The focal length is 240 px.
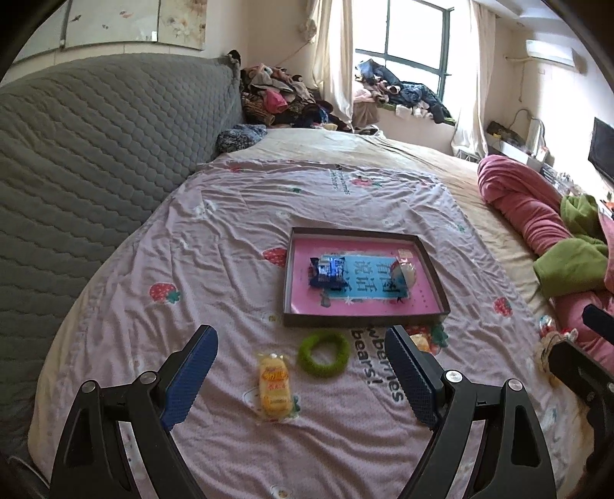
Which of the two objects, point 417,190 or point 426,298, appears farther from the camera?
point 417,190

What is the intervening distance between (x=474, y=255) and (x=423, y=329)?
332mm

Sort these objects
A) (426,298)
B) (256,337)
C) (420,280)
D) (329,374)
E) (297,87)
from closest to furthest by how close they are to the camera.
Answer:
(329,374), (256,337), (426,298), (420,280), (297,87)

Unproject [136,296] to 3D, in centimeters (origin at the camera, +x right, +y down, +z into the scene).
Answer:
(-32.9, 6.4, 37.9)

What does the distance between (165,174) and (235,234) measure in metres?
0.467

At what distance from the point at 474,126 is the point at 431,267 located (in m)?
2.704

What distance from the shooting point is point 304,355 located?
0.321 meters

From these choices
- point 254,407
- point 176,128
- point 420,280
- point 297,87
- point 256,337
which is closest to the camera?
point 254,407

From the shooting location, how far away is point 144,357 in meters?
0.299

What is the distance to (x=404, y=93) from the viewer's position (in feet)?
6.891

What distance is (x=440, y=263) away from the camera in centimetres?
49.3

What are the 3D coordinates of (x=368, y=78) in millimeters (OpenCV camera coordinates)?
(752, -2135, 2049)

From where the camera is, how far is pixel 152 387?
6.3 centimetres

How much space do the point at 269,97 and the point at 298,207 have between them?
4.481 feet

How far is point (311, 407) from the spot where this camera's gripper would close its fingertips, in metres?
0.215

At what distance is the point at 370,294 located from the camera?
1.414 feet

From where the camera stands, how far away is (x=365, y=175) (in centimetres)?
83.5

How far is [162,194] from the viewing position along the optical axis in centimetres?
70.4

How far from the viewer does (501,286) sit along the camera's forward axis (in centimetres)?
45.0

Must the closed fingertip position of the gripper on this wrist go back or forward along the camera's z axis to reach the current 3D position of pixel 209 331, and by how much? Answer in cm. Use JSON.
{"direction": "back", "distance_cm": 2.4}

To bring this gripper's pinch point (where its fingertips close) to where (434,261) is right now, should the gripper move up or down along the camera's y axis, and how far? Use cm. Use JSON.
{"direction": "up", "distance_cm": 4.0}

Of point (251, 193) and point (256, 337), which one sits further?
point (251, 193)

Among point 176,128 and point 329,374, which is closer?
point 329,374

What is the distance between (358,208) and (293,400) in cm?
51.6

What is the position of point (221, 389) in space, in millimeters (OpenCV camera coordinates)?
(-114, 176, 283)

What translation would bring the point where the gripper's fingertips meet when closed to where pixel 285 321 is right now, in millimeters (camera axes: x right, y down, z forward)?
(-29, 60, 247)

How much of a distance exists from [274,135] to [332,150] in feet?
1.461
